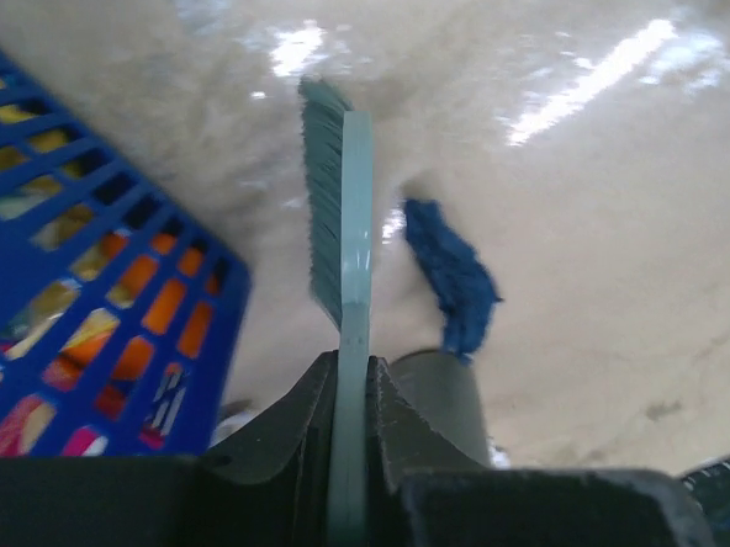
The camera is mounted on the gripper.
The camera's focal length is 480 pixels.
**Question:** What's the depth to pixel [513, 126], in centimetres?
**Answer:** About 22.6 centimetres.

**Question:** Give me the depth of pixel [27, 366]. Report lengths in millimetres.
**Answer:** About 134 millimetres.

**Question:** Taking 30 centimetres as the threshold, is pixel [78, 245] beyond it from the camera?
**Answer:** No.

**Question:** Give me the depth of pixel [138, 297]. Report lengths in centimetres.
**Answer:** About 18.6 centimetres.

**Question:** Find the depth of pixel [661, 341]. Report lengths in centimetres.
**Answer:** About 28.1 centimetres.

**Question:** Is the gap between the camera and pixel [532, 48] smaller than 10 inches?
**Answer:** Yes.

